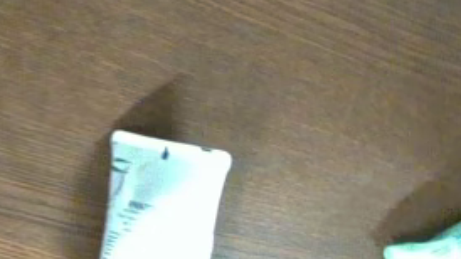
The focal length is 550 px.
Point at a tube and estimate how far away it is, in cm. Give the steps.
Pixel: (169, 174)
Edge pixels: (102, 243), (211, 254)
Size in the image = √((211 − 102)² + (254 − 243)²) = 110 px
Actual size ≈ 6.4 cm
Distance = focal length × actual size ÷ size in the image = 550 × 6.4 ÷ 110 = 32.0 cm
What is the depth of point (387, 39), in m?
0.38
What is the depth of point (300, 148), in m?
0.36
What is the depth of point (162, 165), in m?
0.32
